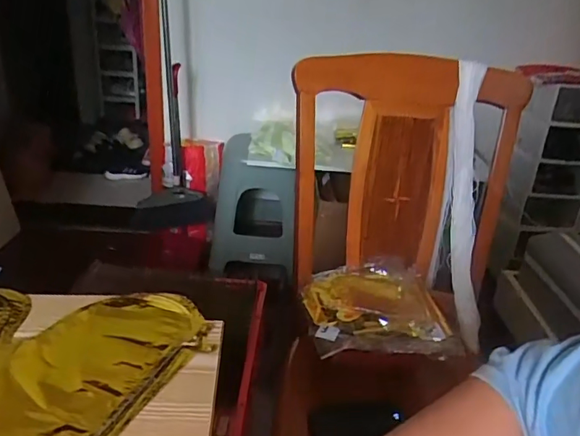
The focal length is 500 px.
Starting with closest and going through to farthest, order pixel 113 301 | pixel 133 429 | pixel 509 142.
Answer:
pixel 133 429 < pixel 113 301 < pixel 509 142

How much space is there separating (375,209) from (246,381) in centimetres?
47.3

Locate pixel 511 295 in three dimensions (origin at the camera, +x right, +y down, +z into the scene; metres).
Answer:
(0.874, 0.307, 1.968)

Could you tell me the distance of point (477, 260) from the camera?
110.0 cm

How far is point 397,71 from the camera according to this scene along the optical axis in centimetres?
102.7

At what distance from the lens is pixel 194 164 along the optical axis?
216.3cm

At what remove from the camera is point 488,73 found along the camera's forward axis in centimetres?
104.9

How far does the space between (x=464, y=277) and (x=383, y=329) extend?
29.3 centimetres

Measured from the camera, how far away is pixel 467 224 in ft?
3.554

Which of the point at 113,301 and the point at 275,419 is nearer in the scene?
the point at 113,301

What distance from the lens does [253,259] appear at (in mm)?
2137

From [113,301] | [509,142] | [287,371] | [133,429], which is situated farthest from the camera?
[509,142]

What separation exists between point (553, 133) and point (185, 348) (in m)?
2.267

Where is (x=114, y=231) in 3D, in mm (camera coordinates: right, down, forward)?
(-762, 60, 2155)

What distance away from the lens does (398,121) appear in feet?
3.418

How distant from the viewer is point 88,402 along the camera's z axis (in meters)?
0.392

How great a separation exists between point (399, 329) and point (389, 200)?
311 millimetres

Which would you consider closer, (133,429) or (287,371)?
(133,429)

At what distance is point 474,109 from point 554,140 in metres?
1.451

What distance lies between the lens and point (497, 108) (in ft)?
3.480

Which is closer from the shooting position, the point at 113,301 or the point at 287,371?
the point at 113,301

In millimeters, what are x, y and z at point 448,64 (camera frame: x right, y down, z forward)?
(339, -328, 1063)

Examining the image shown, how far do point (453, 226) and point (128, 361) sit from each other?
823 mm
